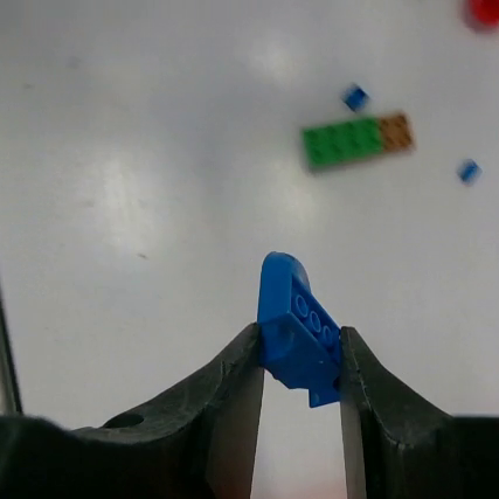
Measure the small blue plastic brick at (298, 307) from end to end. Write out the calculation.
Actual span ≈ 3.9 cm
Opposite edges: (298, 262), (298, 387)
Span in pixels = 387 − 262 = 125 px
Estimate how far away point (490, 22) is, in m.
0.402
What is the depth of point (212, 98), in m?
0.378
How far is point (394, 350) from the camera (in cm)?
39.4
